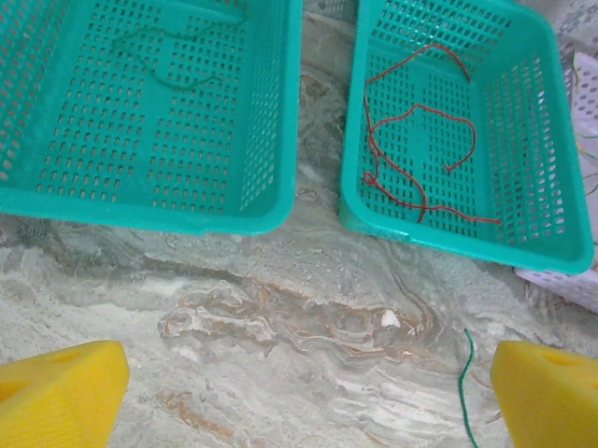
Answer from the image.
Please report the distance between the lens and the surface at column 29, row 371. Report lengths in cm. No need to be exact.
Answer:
7 cm
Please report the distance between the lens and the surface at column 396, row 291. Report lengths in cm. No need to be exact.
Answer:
39 cm
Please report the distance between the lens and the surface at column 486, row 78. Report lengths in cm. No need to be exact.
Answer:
52 cm
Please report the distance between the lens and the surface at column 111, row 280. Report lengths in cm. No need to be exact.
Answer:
32 cm
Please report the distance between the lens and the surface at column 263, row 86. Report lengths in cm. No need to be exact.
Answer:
38 cm
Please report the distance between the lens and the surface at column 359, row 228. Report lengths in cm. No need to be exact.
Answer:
38 cm
